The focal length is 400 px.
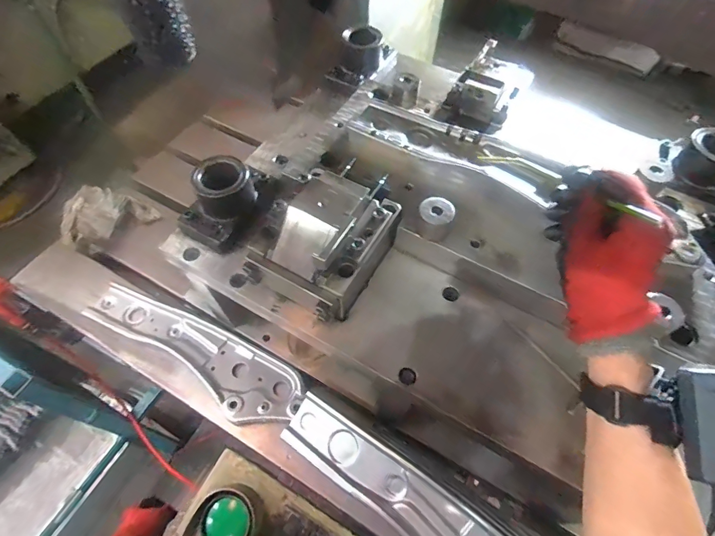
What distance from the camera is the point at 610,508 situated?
0.963 feet

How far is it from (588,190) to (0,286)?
982mm

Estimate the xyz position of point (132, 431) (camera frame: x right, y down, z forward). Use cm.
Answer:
(-57.5, 41.9, 103.3)

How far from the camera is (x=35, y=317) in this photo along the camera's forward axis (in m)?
0.788

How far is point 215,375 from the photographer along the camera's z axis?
2.163 feet

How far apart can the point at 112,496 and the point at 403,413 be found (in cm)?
90.4

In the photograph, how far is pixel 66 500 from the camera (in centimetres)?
94.8

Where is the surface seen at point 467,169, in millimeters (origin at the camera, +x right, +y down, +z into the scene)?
(143, -129, 525)

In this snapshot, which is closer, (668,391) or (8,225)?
(668,391)

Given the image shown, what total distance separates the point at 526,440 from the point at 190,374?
514 mm

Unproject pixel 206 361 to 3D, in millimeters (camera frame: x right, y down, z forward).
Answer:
(-251, 155, 671)

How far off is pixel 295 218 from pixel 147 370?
0.442 metres

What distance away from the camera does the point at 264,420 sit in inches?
24.75

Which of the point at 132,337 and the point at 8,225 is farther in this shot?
the point at 8,225

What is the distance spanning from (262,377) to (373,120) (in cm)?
44.2

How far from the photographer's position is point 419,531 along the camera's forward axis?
0.497 meters

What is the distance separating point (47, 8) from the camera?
5.789ft

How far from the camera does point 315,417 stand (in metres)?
0.560

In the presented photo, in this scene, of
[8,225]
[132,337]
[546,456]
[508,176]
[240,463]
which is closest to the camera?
[546,456]

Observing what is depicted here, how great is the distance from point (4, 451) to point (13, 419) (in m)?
0.085

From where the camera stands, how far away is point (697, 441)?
255 millimetres

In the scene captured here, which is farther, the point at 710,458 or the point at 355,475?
the point at 355,475

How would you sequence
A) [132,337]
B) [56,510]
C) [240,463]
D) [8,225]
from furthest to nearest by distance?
[8,225]
[56,510]
[132,337]
[240,463]
